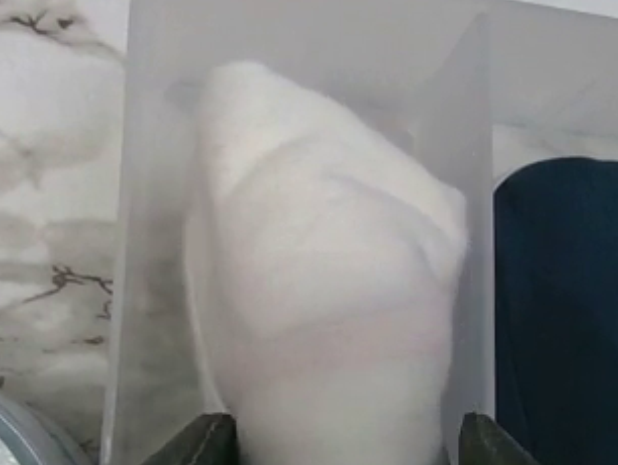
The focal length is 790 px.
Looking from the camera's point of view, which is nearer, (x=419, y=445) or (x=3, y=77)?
(x=419, y=445)

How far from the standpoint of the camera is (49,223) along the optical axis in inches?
7.87

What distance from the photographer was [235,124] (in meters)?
0.14

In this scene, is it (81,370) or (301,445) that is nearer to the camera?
(301,445)

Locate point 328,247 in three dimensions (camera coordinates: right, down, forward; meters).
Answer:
(0.003, 0.003, 0.132)

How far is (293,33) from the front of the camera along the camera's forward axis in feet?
0.61

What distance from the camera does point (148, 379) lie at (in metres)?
0.19

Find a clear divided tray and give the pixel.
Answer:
(164,144)

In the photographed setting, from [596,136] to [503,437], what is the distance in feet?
0.43

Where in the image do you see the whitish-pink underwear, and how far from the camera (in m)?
(326, 286), 0.130 m

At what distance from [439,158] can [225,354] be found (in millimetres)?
91

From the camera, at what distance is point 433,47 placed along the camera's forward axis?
0.619ft

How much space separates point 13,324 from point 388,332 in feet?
0.34

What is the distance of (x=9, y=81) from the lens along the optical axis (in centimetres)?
20.8

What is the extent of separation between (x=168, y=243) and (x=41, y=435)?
0.260 ft

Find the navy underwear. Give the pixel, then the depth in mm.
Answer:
(608, 346), 161 mm

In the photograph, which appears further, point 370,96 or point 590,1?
point 590,1

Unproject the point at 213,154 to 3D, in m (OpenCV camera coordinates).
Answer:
(-0.016, -0.013, 0.143)

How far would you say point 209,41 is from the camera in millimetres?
185

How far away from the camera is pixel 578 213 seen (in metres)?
0.17
